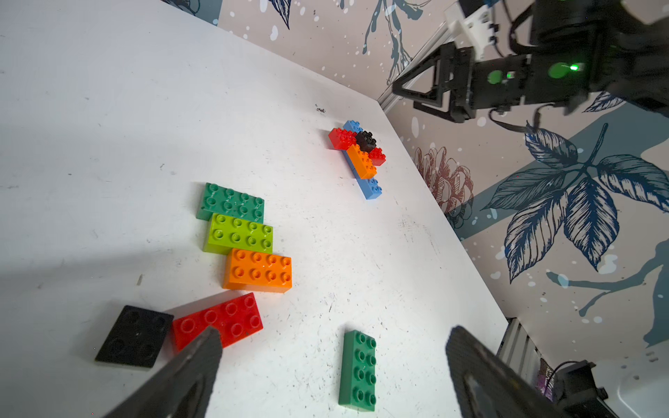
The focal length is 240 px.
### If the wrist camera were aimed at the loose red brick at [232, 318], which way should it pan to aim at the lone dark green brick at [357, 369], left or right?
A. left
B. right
B

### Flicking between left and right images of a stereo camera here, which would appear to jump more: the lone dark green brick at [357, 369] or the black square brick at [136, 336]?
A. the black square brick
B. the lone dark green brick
A

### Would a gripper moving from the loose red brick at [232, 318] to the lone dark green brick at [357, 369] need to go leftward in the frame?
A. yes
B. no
B

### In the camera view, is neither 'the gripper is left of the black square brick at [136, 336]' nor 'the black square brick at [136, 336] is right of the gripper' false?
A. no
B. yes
A

